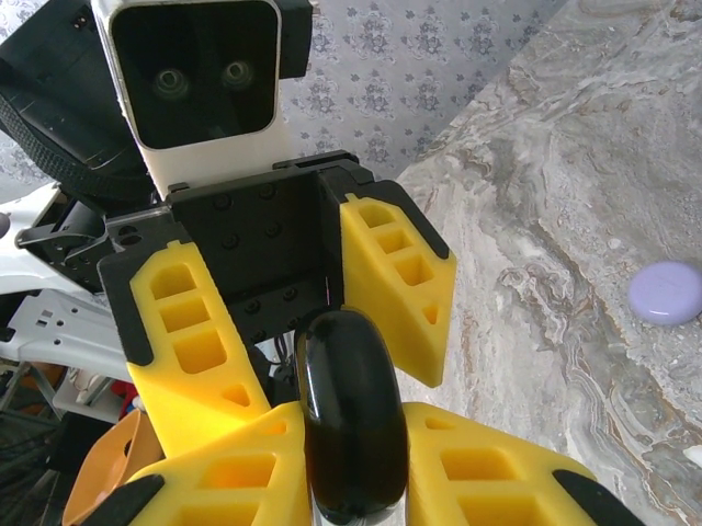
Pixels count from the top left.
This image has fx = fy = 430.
Question: Sweeping right in the camera image, does the gripper travel toward or away from the lilac disc?
Options: toward | away from
Answer: toward

Question: Which side edge, right or left, could the lilac disc reach only after the longer sideways trip?
Options: right | left
Answer: left

